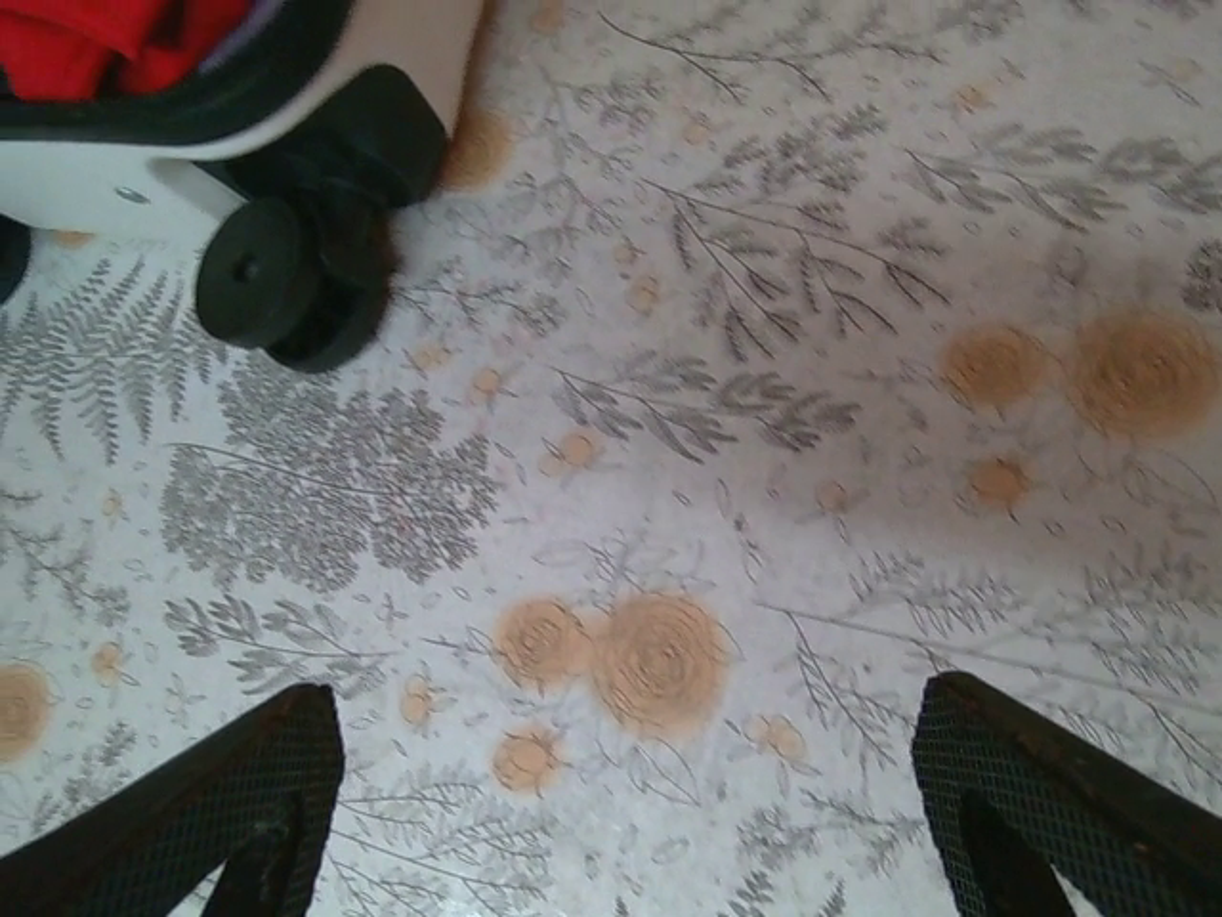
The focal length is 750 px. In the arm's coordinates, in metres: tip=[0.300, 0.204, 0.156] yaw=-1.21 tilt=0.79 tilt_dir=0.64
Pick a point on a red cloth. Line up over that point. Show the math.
Red cloth: pixel (65, 48)
Going straight down, the gripper lands at: (751, 691)
Error right in the image ≈ -0.216 m
Error up in the image ≈ 0.220 m
Image right, in the arm's axes = (cos(yaw), sin(yaw)) = (cos(-1.21), sin(-1.21)) = (0.353, -0.936)
Image up, in the arm's axes = (-sin(yaw), cos(yaw)) = (0.936, 0.353)
Move = error right × image right + error up × image up = -0.216 × (0.353, -0.936) + 0.220 × (0.936, 0.353) = (0.130, 0.280) m
Goal = tip + move = (0.300, 0.204) + (0.130, 0.280) = (0.430, 0.484) m
Distance to move = √(0.130² + 0.280²) = 0.309 m
Lined up to begin with (within 0.02 m)? 0.309 ≥ 0.02, so no
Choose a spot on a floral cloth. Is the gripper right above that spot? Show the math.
Floral cloth: pixel (783, 392)
Going straight down, the gripper lands at: (751, 691)
Error right in the image ≈ 0.017 m
Error up in the image ≈ 0.096 m
Image right, in the arm's axes = (cos(yaw), sin(yaw)) = (cos(-1.21), sin(-1.21)) = (0.353, -0.936)
Image up, in the arm's axes = (-sin(yaw), cos(yaw)) = (0.936, 0.353)
Move = error right × image right + error up × image up = 0.017 × (0.353, -0.936) + 0.096 × (0.936, 0.353) = (0.096, 0.018) m
Goal = tip + move = (0.300, 0.204) + (0.096, 0.018) = (0.396, 0.222) m
Distance to move = √(0.096² + 0.018²) = 0.098 m
Lined up (within 0.02 m)? 0.098 ≥ 0.02, so no
